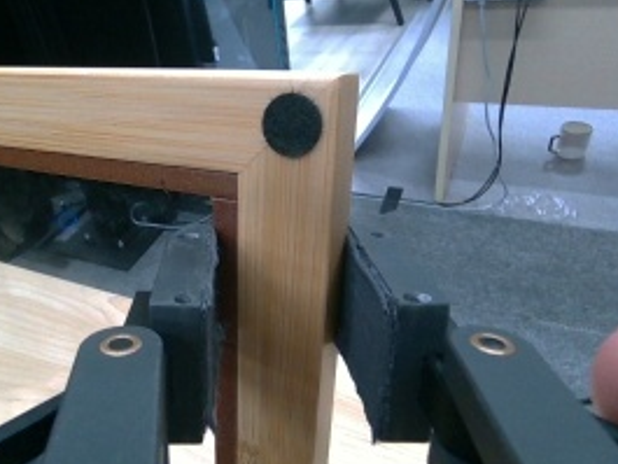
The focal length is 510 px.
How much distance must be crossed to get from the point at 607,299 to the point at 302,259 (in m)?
1.390

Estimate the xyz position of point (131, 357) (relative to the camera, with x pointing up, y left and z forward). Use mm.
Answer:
(-16, 23, 63)

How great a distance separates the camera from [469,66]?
4.424 feet

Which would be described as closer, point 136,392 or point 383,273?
point 136,392

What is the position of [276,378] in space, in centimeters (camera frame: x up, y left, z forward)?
(-2.8, 0.6, 9.7)

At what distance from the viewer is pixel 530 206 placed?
158.2cm

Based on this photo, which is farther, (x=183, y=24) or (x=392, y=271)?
(x=183, y=24)

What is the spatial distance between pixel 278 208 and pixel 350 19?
3.286 meters

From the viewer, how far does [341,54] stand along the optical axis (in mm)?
2673

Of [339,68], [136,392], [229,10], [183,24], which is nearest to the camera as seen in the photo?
[136,392]

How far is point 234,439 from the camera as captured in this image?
0.109m

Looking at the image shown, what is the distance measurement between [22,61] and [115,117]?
1.364m

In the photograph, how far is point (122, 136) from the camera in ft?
0.301

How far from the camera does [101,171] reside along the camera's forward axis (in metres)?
0.098

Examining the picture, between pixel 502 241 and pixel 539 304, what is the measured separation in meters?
0.238

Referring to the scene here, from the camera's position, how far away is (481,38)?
129.6 cm

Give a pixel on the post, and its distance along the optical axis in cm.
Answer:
(281, 292), 9.1 cm

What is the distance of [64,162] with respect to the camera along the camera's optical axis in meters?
0.102
